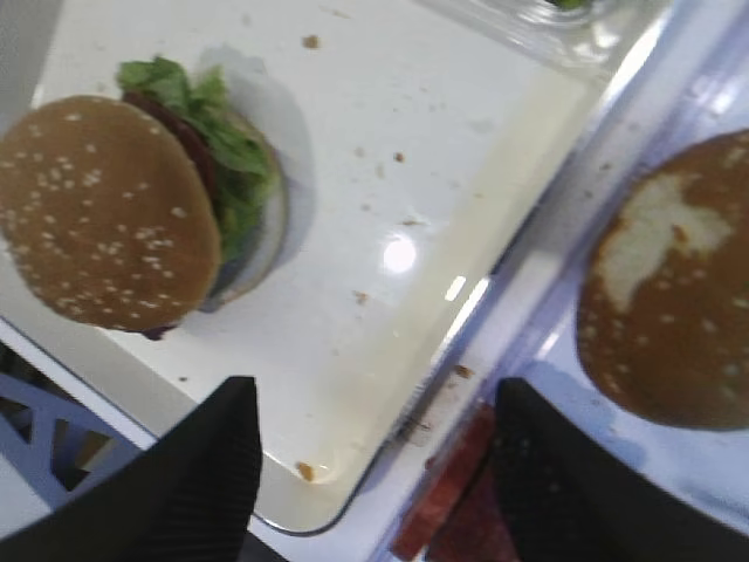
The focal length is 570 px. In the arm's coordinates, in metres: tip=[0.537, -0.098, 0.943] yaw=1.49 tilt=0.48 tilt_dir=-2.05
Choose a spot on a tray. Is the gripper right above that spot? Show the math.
Tray: pixel (419, 160)
Going straight down, the gripper lands at: (505, 294)
Offset right in the image ≈ -0.035 m
Offset up in the image ≈ 0.051 m
Image right, in the arm's axes = (cos(yaw), sin(yaw)) = (cos(1.49), sin(1.49)) = (0.081, 0.997)
Image up, in the arm's axes = (-sin(yaw), cos(yaw)) = (-0.997, 0.081)
Move = offset right × image right + offset up × image up = -0.035 × (0.081, 0.997) + 0.051 × (-0.997, 0.081) = (-0.054, -0.031) m
New position = tip + move = (0.537, -0.098) + (-0.054, -0.031) = (0.483, -0.129) m
Length of the move = √((-0.054)² + (-0.031)²) = 0.062 m
Lined up (within 0.02 m)? 0.062 ≥ 0.02, so no
